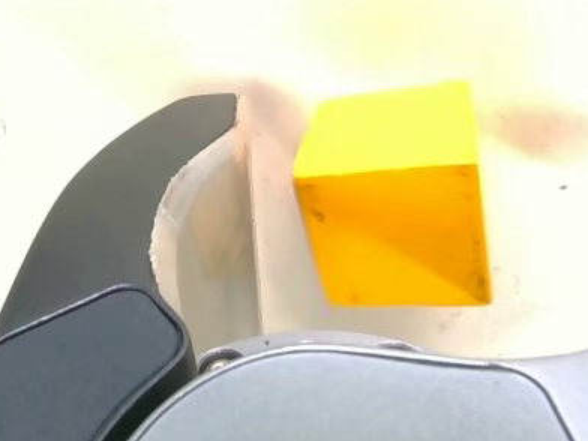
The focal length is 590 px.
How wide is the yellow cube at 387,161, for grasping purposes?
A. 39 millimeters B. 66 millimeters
A

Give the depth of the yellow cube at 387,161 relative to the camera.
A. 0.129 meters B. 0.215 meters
A

